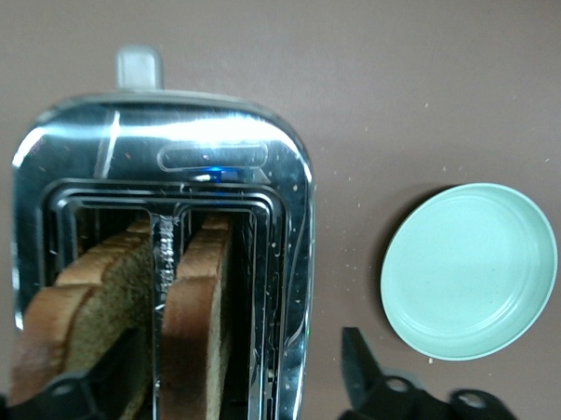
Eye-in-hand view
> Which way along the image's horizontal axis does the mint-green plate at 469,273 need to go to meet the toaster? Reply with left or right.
left
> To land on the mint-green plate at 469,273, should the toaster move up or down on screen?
down
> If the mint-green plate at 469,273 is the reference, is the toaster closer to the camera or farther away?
closer
